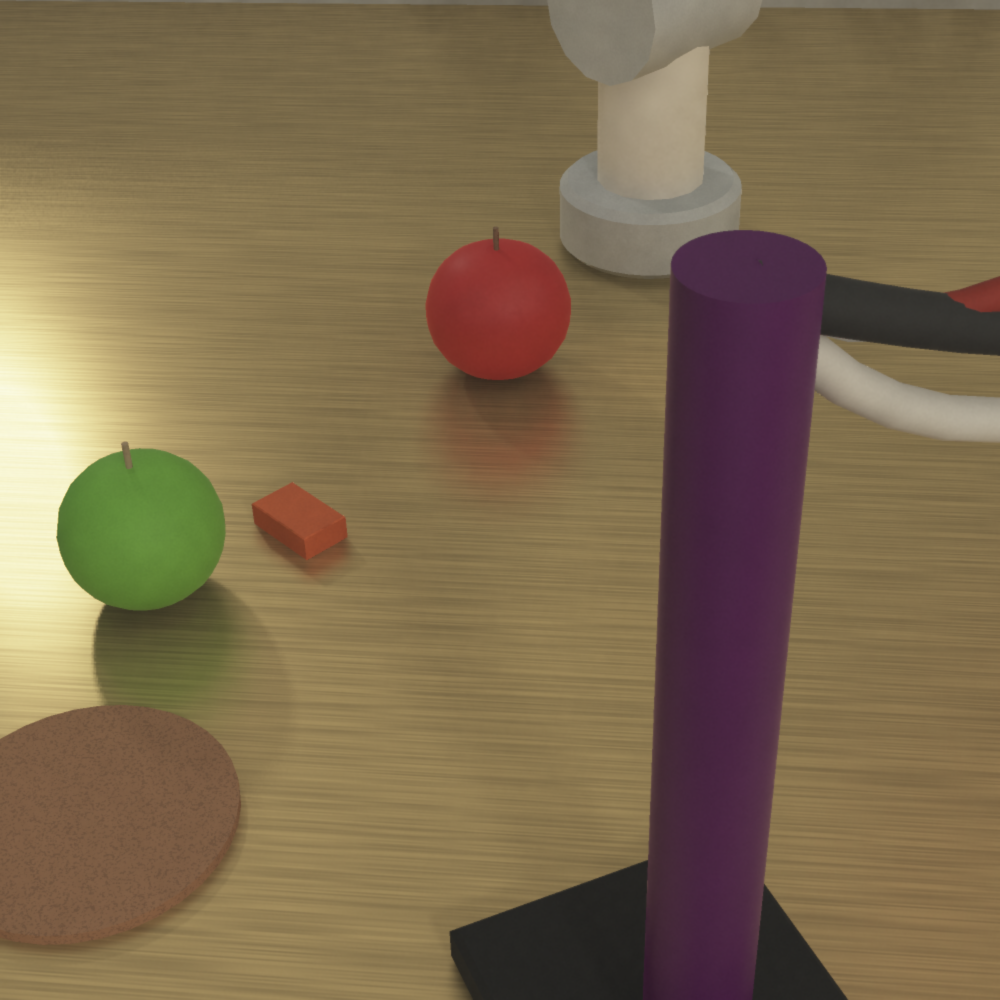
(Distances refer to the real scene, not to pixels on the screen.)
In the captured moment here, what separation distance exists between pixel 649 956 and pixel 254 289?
0.48 meters

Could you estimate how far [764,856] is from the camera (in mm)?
375

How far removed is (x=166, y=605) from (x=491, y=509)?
135mm

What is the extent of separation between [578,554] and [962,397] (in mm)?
296

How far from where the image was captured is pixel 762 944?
1.484ft

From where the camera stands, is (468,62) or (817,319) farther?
(468,62)

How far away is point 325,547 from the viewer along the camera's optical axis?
626 mm

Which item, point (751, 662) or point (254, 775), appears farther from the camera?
point (254, 775)

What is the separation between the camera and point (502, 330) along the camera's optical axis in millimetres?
685

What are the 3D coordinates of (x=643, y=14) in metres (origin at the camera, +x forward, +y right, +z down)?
(0.711, 0.063, -0.213)

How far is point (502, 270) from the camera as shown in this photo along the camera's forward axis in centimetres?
68.7

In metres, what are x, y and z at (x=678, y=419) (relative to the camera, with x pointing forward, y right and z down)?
(0.303, 0.033, -0.015)

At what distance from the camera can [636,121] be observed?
0.76 m

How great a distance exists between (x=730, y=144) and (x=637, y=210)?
0.549ft

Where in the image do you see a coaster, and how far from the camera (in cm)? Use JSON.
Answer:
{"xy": [108, 820], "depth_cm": 51.2}

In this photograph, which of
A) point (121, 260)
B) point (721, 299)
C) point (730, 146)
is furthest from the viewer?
point (730, 146)

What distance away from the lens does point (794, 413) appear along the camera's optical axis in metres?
0.30

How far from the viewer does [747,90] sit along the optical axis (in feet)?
3.21
